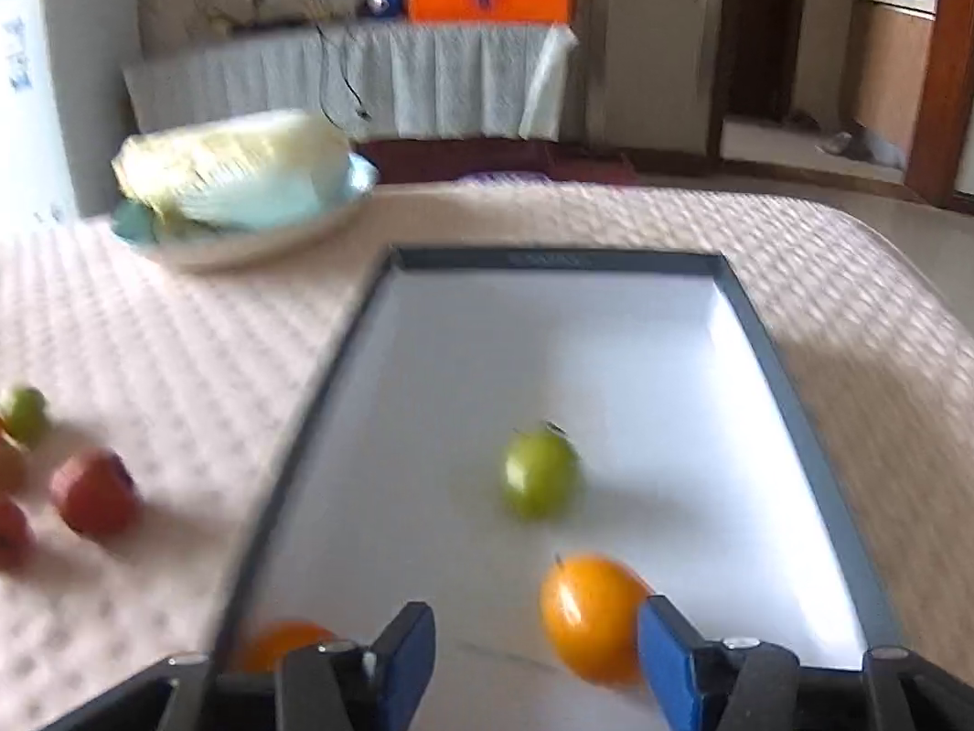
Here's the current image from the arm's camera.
Input: Which direction, right or left in the image, do you nudge the small green fruit at pixel (540, 473) to move it farther from the small red apple-like fruit at pixel (92, 489)?
a: left
b: right
Output: b
Input: Looking at the front of a transparency of this image, is the small red apple-like fruit at pixel (92, 489) on the right or left of the small green fruit at pixel (540, 473)?
a: right
b: left
Output: b
